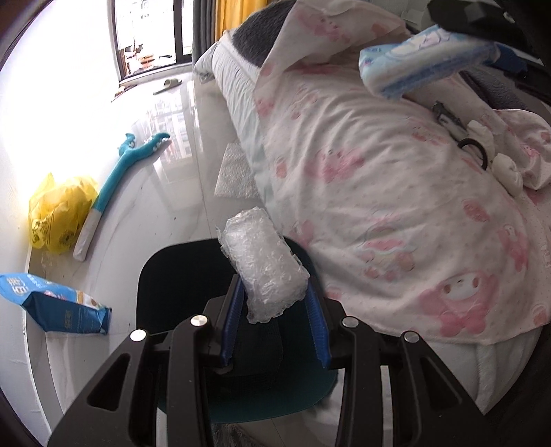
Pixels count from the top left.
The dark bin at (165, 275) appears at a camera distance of 0.25m.
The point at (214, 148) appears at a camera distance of 0.79m.
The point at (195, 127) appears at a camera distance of 0.87m.
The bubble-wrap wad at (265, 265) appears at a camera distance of 0.11m.
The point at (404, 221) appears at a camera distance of 0.14m.
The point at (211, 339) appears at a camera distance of 0.07m.
